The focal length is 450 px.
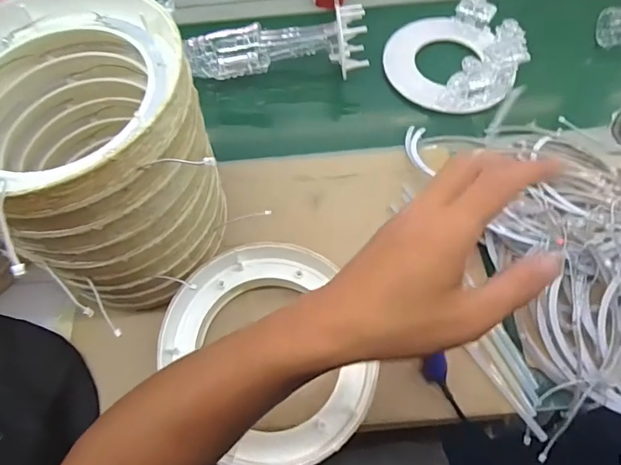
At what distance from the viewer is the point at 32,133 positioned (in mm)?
427

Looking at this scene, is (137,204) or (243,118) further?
(243,118)

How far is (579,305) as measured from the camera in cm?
52.6

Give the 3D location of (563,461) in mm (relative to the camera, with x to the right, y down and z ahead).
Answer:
(582, 525, 1167)

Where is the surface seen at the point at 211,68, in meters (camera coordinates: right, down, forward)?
(-0.147, -0.244, 0.630)

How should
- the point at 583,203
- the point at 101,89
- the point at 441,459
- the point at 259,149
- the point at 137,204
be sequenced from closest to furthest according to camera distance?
the point at 137,204, the point at 101,89, the point at 583,203, the point at 441,459, the point at 259,149

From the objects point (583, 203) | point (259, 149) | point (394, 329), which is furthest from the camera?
point (259, 149)

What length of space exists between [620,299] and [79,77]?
2.025 ft

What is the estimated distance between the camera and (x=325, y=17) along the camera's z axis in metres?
0.73

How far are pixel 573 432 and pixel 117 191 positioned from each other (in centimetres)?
123.9

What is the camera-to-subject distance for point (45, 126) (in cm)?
44.0

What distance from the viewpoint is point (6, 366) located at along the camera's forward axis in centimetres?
45.1

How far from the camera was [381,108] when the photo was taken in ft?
2.45

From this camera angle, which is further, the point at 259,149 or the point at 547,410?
the point at 259,149

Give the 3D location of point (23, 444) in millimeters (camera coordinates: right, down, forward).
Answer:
(-303, 220, 466)

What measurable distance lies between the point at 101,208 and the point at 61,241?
0.188ft

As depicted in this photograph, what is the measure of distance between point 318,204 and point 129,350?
0.30 meters

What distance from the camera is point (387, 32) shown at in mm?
703

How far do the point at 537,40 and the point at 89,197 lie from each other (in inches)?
30.64

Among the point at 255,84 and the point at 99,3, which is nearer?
the point at 99,3

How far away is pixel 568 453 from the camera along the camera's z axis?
3.808ft

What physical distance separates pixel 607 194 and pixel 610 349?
7.16 inches

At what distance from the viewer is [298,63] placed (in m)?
0.69
